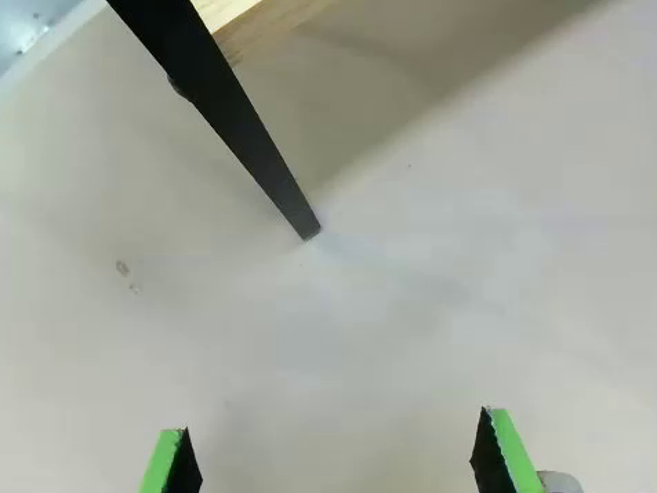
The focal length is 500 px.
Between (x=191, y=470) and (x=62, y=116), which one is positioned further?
(x=62, y=116)

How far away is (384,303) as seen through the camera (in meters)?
0.241

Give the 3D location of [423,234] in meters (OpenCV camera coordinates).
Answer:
(0.047, -0.006, 0.245)

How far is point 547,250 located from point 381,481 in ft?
0.464

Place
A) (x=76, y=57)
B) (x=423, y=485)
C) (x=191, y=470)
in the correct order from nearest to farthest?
(x=191, y=470) < (x=423, y=485) < (x=76, y=57)

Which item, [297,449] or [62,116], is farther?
[62,116]

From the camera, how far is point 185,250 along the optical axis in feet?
0.837

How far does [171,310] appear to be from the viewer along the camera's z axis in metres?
0.250

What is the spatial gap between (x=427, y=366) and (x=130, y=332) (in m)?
0.155

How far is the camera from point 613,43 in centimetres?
25.5

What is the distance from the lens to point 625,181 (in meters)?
0.240

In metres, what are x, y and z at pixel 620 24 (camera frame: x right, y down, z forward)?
(0.185, -0.143, 0.257)

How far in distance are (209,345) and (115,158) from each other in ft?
0.403

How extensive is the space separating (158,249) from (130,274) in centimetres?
2.1

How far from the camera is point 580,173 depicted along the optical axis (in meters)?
0.243

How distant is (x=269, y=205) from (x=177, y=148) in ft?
0.212

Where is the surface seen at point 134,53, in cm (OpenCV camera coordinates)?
(-11.9, -12.3, 28.2)

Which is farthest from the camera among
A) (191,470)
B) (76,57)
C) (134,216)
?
(76,57)

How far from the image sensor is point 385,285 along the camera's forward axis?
242 mm

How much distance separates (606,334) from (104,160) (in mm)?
292

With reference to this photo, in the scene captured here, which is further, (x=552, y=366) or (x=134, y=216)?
(x=134, y=216)

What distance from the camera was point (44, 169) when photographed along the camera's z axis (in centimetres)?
27.4

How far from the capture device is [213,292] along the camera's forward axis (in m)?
0.250
